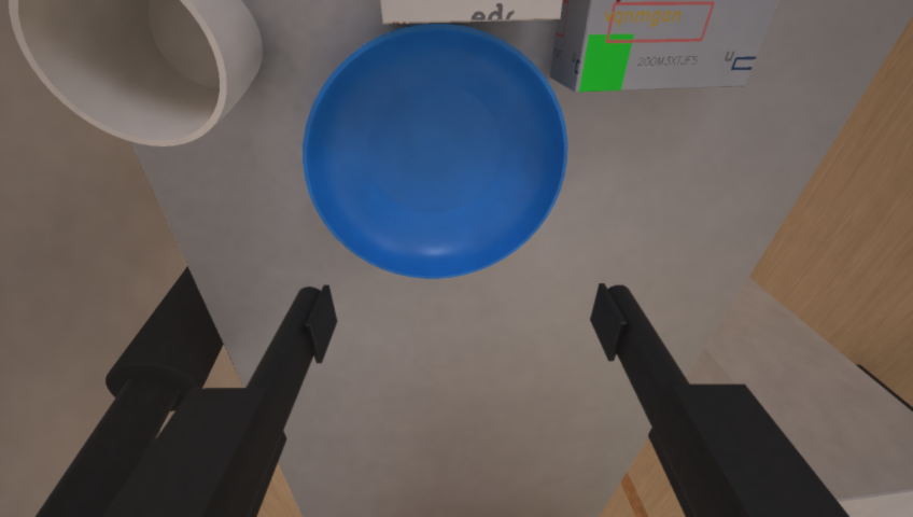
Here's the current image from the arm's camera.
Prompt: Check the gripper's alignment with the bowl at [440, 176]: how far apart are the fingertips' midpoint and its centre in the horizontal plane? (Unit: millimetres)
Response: ~13 millimetres.

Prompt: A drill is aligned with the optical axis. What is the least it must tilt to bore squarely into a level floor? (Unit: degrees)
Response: ~36°.

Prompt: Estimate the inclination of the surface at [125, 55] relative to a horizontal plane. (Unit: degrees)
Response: ~84°.

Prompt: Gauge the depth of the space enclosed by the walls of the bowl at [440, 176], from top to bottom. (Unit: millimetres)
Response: ~45 millimetres.

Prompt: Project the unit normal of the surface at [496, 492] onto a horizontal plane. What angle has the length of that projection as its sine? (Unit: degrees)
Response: ~0°.

